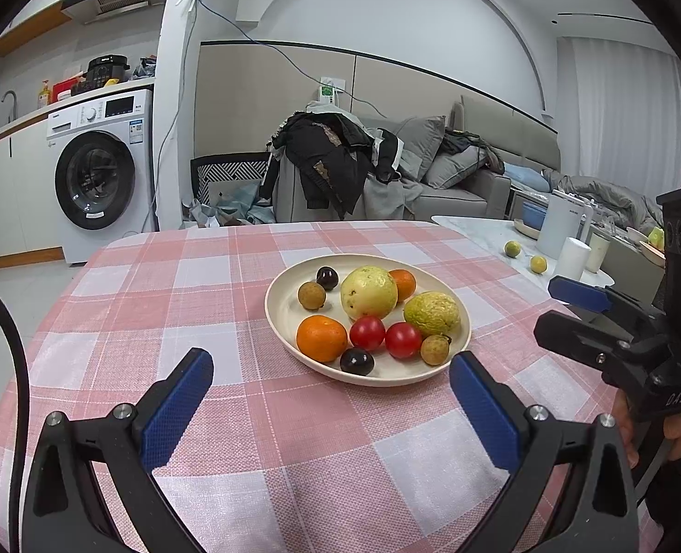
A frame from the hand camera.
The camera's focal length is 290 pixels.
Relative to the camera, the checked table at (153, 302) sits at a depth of 26.1 centimetres.
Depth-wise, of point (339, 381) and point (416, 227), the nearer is point (339, 381).
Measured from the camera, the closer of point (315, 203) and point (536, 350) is point (536, 350).
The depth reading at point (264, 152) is 162.5 centimetres.
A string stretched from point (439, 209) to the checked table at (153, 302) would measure 137.0 centimetres.
